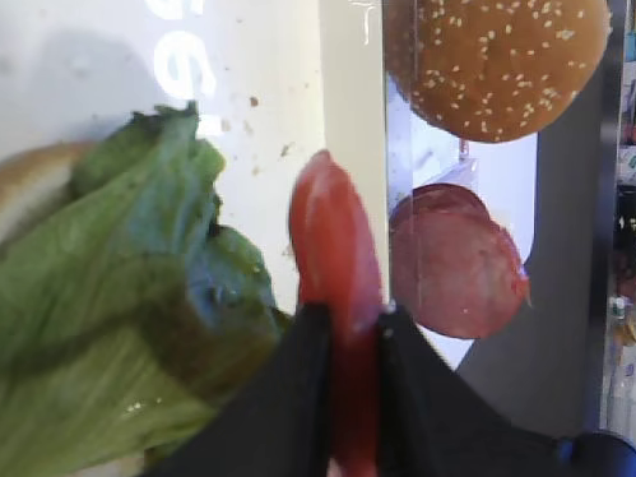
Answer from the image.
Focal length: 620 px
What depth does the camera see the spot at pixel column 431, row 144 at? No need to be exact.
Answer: roughly 38 centimetres
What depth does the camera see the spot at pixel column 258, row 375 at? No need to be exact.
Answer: roughly 9 centimetres
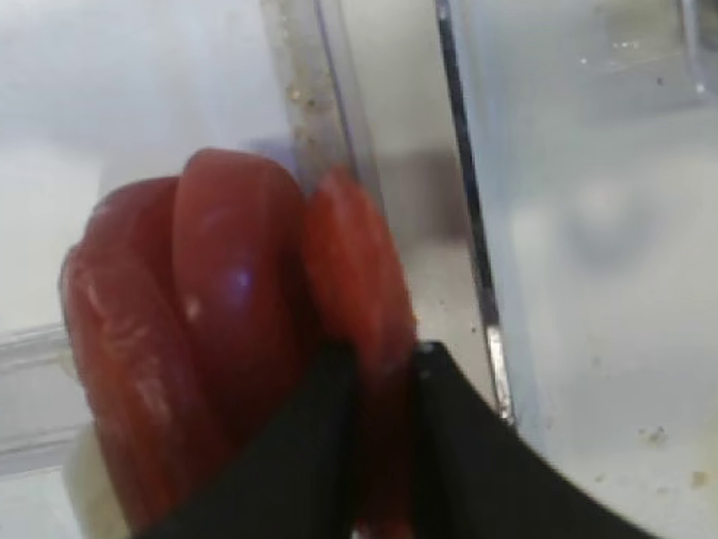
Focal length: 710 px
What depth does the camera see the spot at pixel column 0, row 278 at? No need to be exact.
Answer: roughly 17 centimetres
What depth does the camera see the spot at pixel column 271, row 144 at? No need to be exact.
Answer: roughly 16 centimetres
